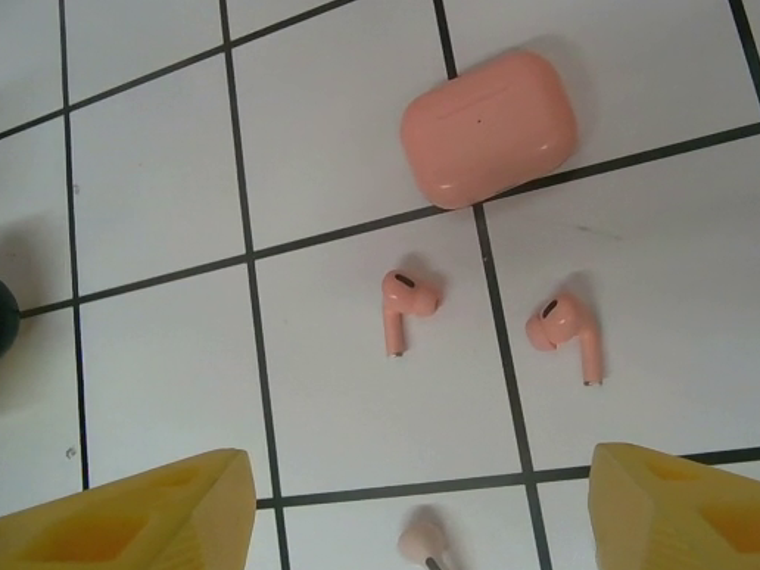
What vertical direction in the picture is the pale pink charging case near (494,130) from the earbud near (405,296), up or down? Answer in JSON.
Answer: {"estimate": "up"}
State whether the pale pink charging case near (494,130) appears to the right or left of the fingertips in the image. Answer in JSON.
Answer: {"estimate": "right"}
i'm wondering: would 5.6 centimetres forward take the fingertips past the pale pink charging case near (494,130)? Answer in JSON.
Answer: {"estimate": false}
